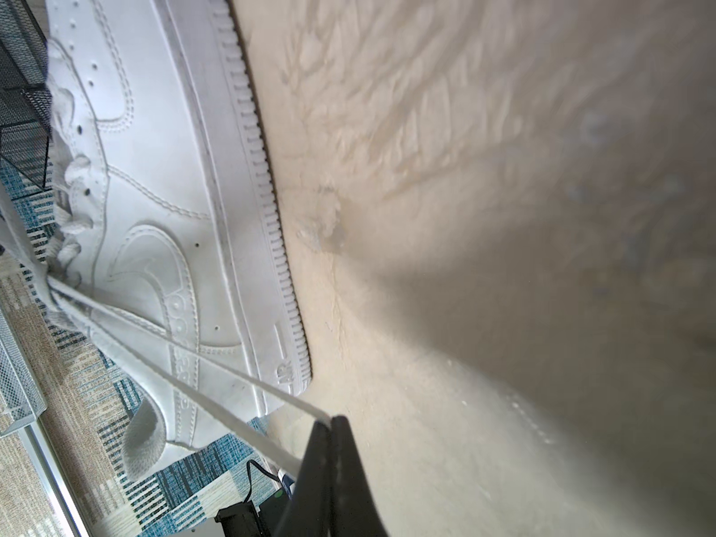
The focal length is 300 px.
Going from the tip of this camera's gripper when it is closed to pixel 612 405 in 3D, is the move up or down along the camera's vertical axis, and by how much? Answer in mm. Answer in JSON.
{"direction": "up", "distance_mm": 25}

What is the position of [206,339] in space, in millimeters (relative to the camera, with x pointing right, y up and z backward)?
(-79, -34, -149)

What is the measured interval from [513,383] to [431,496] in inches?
3.35

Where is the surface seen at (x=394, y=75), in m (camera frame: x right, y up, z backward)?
(0.008, 0.042, -0.071)

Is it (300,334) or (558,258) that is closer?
(558,258)

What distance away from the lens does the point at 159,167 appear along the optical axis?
12.1 cm

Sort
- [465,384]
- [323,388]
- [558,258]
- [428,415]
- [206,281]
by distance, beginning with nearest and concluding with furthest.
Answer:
1. [558,258]
2. [465,384]
3. [428,415]
4. [206,281]
5. [323,388]

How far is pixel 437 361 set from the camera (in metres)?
0.097

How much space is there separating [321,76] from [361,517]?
105mm

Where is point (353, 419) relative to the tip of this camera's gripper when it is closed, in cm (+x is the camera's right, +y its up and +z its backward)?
(0.7, -3.2, -8.0)

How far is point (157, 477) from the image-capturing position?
0.674 metres

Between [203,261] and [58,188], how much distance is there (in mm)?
70

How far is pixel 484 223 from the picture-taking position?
0.068m

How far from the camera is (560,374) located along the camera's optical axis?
67mm

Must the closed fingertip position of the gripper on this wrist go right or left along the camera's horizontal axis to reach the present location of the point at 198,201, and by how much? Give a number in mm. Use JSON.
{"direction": "left", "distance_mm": 62}

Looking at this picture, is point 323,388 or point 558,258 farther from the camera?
point 323,388

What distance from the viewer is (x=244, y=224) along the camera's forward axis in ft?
0.462

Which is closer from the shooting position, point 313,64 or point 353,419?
point 313,64

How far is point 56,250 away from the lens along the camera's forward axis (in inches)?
4.91

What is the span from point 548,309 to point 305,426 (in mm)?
240

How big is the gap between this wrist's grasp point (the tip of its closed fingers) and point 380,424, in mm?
61

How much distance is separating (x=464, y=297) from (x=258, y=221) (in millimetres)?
105

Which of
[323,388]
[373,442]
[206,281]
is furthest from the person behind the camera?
[323,388]

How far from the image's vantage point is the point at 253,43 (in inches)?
4.41

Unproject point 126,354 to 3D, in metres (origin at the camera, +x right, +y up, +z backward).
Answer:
(-0.111, -0.039, -0.135)

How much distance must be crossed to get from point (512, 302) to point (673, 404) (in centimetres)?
2.7

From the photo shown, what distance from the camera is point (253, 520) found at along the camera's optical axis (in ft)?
1.541
